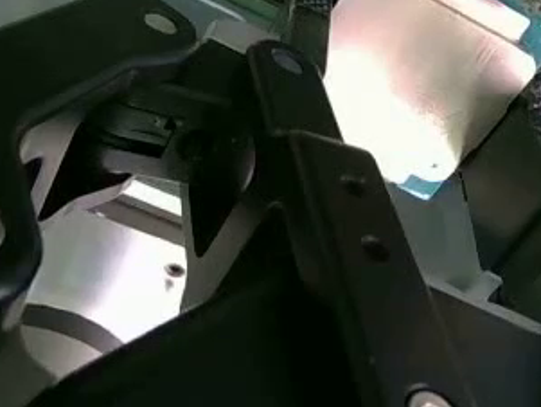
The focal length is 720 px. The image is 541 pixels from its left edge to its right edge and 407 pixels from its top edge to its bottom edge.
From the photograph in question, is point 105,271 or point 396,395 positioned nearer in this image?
point 396,395

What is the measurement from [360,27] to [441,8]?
0.016m

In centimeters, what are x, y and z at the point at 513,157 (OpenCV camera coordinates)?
(4.8, -0.9, 13.8)

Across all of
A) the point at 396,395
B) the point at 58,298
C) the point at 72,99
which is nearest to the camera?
the point at 396,395

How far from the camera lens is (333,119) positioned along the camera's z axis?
9.9cm

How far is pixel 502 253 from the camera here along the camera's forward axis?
0.127 meters

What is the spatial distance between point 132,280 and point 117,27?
33.8 cm

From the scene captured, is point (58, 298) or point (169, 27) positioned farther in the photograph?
point (58, 298)

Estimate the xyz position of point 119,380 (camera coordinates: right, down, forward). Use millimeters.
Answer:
(-12, 15, 64)

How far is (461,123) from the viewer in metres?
0.146

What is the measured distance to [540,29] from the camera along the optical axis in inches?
5.48

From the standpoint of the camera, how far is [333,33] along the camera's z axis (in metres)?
0.137

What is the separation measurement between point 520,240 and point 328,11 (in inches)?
2.17

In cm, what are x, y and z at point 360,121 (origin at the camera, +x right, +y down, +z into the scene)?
(1.9, -1.7, 14.8)

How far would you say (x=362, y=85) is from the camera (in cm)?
14.3

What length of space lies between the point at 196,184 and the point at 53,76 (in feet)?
0.101

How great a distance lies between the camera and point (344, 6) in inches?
5.35

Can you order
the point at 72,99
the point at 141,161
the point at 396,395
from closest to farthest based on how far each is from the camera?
the point at 396,395 → the point at 72,99 → the point at 141,161

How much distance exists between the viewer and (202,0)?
33.6 cm

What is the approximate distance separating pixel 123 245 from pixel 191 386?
0.370 metres

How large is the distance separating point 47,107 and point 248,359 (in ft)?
0.122

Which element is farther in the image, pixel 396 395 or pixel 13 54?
pixel 13 54

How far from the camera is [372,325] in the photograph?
0.225ft
